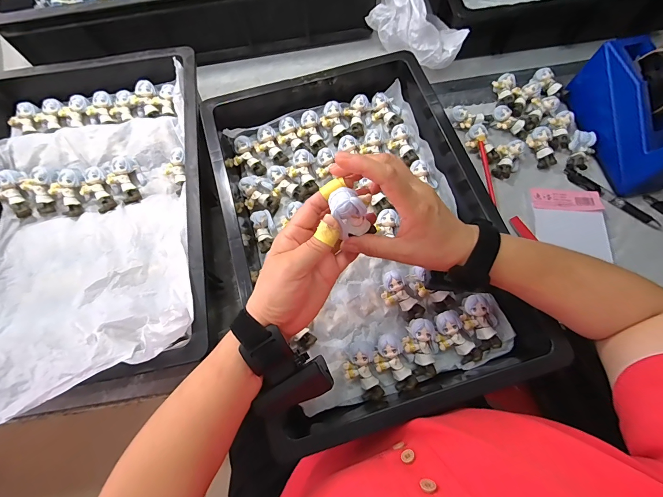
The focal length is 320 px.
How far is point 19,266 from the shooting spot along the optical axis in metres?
0.419

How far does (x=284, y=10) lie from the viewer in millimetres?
517

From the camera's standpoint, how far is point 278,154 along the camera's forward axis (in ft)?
1.531

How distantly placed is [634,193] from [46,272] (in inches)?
30.75

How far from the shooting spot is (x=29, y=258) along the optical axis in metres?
0.425

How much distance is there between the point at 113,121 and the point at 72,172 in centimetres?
10.2

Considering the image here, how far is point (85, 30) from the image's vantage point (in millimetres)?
482

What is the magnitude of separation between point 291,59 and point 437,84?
0.861 feet

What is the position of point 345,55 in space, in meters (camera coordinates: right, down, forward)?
(0.026, -0.346, 0.576)

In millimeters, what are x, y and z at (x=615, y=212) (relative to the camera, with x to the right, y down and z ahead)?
(384, -49, 434)

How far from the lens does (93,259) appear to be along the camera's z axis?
418 millimetres

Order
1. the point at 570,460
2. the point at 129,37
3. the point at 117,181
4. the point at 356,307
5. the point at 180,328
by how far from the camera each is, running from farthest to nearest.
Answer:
the point at 129,37, the point at 117,181, the point at 356,307, the point at 180,328, the point at 570,460

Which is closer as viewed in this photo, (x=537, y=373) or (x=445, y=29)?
(x=537, y=373)

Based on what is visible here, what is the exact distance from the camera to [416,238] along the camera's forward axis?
0.275m

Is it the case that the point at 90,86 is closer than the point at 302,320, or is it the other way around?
the point at 302,320

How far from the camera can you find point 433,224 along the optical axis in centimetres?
26.9

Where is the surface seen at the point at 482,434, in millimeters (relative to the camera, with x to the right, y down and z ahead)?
(119, 147, 254)

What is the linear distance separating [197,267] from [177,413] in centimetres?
15.2

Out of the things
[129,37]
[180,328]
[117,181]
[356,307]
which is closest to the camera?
[180,328]

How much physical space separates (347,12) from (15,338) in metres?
0.655

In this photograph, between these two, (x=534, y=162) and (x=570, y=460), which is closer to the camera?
(x=570, y=460)

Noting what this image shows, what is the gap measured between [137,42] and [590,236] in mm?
726

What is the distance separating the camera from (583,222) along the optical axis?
0.433 metres
